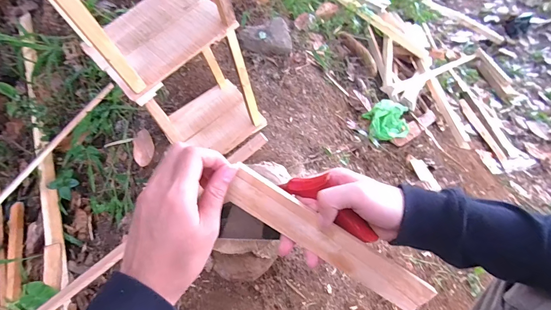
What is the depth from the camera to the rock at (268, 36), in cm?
104.1
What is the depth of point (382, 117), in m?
1.061
